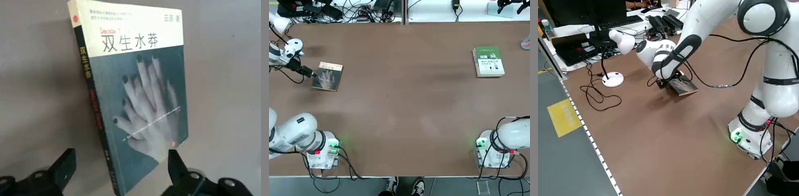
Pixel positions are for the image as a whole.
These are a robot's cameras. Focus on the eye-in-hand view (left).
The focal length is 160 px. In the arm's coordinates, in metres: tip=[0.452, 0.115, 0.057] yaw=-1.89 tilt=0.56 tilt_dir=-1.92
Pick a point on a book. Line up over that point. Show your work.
Book: at (132, 102)
Spot straight below the gripper: (115, 144)
Gap right in the picture ≈ 0.028 m
Gap up in the picture ≈ 0.043 m
Picture right, in the arm's axes = (cos(yaw), sin(yaw)) = (cos(-1.89), sin(-1.89)) = (-0.314, -0.949)
Picture up, in the arm's axes = (-sin(yaw), cos(yaw)) = (0.949, -0.314)
Move = gap right · picture right + gap up · picture up = 0.028 · (-0.314, -0.949) + 0.043 · (0.949, -0.314) = (0.032, -0.040) m
Target = tip + move = (0.452, 0.115) + (0.032, -0.040) = (0.484, 0.075) m
Distance to move = √(0.032² + (-0.040)²) = 0.051 m
Lined up before moving (within 0.02 m)? 0.051 ≥ 0.02, so no
